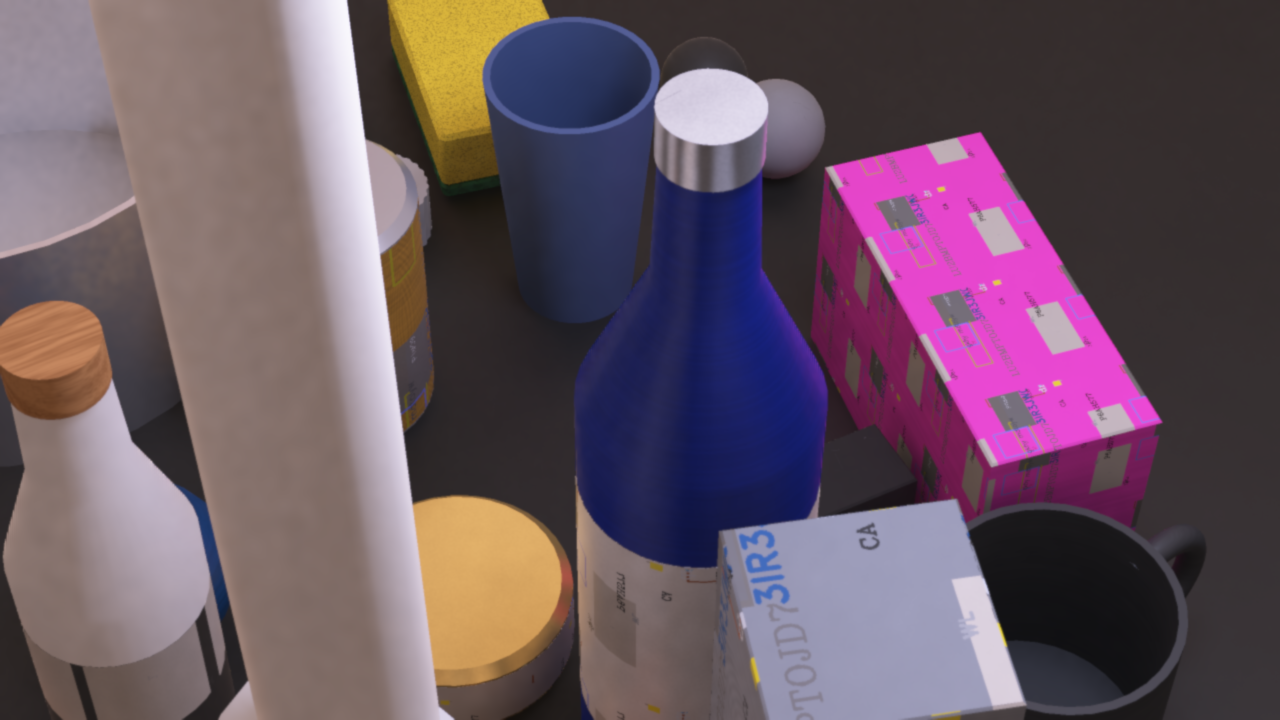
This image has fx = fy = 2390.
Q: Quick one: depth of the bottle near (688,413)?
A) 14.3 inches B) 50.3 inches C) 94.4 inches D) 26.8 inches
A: D
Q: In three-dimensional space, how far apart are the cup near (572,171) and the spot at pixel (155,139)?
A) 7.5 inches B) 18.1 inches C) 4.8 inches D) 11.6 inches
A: B
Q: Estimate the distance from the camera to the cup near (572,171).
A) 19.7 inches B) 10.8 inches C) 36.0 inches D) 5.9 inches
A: C
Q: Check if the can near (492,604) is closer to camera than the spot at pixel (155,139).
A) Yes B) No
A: B
